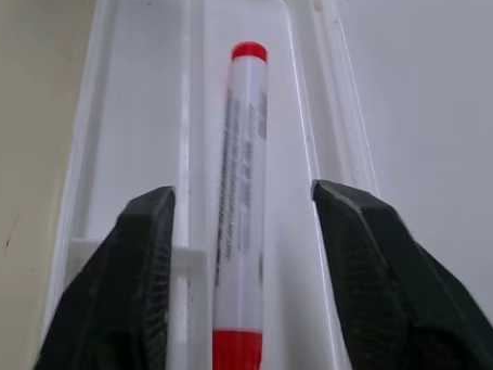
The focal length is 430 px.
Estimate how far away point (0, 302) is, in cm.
11.6
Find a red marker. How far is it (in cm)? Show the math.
Position in the image: (237, 217)
Endpoints: (218, 227), (263, 228)
Size in the image = √((263 - 218)² + (228 - 227)²) = 45 px
True size ≈ 1.4 cm
Depth = focal length · true size / size in the image = 430 · 1.4 / 45 = 13.4 cm
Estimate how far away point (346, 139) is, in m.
0.165
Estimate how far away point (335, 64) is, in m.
0.183
